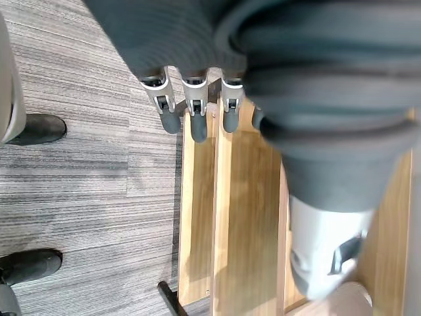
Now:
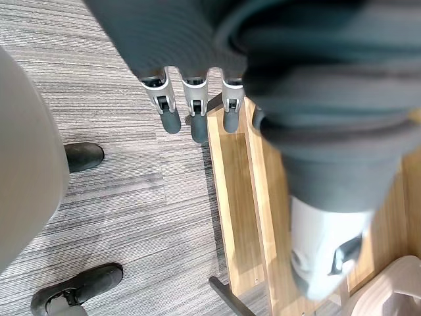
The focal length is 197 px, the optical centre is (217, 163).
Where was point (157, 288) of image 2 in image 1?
[98, 284]
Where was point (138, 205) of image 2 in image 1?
[94, 191]
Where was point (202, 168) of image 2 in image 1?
[173, 167]
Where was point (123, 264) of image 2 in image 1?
[64, 253]
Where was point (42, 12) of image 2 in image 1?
out of view
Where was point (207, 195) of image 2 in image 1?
[173, 194]
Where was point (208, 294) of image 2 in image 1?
[154, 300]
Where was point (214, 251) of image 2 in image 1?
[169, 255]
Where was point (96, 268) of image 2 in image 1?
[31, 252]
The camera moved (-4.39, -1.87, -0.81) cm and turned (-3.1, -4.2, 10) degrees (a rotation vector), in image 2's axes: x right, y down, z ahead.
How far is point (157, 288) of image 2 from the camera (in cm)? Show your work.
Same point in image 1: (98, 284)
Lens distortion: small
Without the rotation = (98, 284) rotated by (3.1, 4.2, -10) degrees = (140, 282)
Disparity in x = 140 - 157 = -17 px
Pixels from centre = 140 - 217 = -77 px
Depth = (focal length * move right - pixels from centre * move ahead) / disparity = (197 * (-4.39) - (-77) * (-0.81)) / (-17) = (-864.83 - 62.37) / (-17) = -927.2 / (-17) = 54.5 cm
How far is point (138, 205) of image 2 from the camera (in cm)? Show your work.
Same point in image 1: (94, 191)
Lens distortion: small
Without the rotation = (94, 191) rotated by (3.1, 4.2, -10) degrees = (120, 198)
Disparity in x = 120 - 138 = -18 px
Pixels from centre = 120 - 217 = -97 px
Depth = (focal length * move right - pixels from centre * move ahead) / disparity = (197 * (-4.39) - (-97) * (-0.81)) / (-18) = (-864.83 - 78.57) / (-18) = -943.4 / (-18) = 52.4 cm
